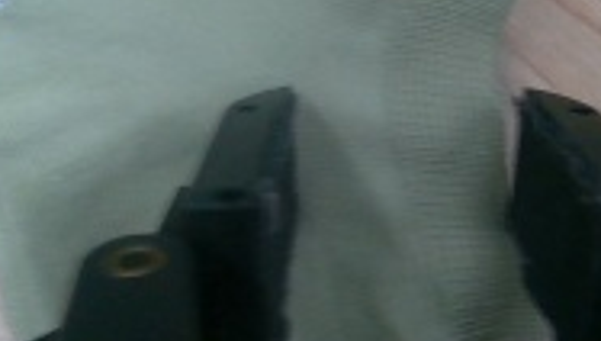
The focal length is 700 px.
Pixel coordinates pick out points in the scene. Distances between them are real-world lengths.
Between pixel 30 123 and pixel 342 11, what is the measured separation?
44mm

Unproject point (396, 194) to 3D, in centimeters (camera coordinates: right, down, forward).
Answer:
(1.3, 0.3, 9.2)

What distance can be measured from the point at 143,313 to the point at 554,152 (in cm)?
4.9

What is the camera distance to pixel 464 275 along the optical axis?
9.1cm

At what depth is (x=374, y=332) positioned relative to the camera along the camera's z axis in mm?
91

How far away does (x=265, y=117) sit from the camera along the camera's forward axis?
87mm

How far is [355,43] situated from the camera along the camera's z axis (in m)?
0.095

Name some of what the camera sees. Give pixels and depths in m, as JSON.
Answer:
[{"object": "ribbed cuff", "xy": [451, 133], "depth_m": 0.093}]

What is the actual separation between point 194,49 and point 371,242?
36 mm

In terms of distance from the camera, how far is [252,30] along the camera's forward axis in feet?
0.317

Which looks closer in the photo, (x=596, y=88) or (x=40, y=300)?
(x=40, y=300)

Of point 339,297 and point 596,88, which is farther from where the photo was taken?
point 596,88

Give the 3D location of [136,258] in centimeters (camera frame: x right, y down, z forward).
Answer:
(-1.6, 0.9, 7.0)

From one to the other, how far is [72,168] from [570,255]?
0.061 m

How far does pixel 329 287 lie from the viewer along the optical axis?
0.091 metres

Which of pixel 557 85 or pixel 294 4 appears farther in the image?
pixel 557 85

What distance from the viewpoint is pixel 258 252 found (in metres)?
0.072

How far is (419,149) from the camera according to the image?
92 mm
